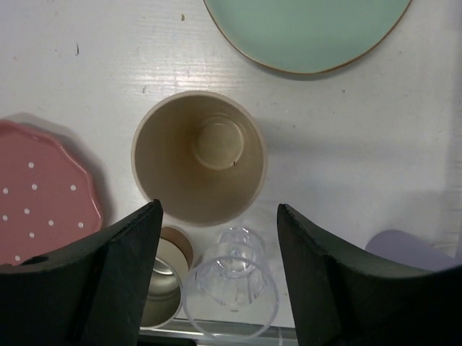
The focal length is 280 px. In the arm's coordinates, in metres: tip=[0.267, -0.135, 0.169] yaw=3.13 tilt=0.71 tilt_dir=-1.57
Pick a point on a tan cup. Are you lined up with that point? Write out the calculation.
Tan cup: pixel (199, 160)
Where the gripper would land, going straight down: (228, 166)
Gap right in the picture ~ -0.031 m
Gap up in the picture ~ 0.007 m
Picture right, in the arm's axes = (cos(yaw), sin(yaw)) = (cos(3.13), sin(3.13)) = (-1.000, 0.012)
Picture up, in the arm's axes = (-sin(yaw), cos(yaw)) = (-0.012, -1.000)
Move = gap right * picture right + gap up * picture up = -0.031 * (-1.000, 0.012) + 0.007 * (-0.012, -1.000) = (0.031, -0.007) m
Goal = tip + move = (0.267, -0.135) + (0.031, -0.007) = (0.298, -0.142) m
Distance to move = sqrt(0.031**2 + (-0.007)**2) = 0.032 m
Lined up (within 0.02 m)? 0.032 >= 0.02, so no
